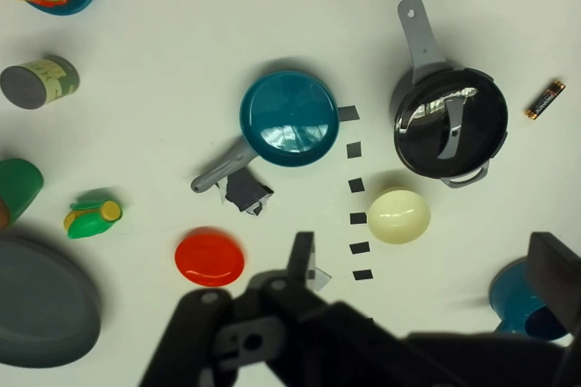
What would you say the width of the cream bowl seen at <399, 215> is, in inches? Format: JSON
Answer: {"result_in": 3.2}
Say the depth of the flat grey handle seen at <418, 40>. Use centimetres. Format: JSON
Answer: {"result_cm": 37.1}
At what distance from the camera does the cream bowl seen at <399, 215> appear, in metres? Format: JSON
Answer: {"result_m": 0.520}
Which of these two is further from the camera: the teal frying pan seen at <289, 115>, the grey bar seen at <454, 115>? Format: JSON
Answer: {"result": "teal frying pan"}
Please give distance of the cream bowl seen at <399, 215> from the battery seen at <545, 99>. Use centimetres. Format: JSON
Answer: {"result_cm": 22.0}
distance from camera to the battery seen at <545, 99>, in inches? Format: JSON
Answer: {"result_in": 18.0}
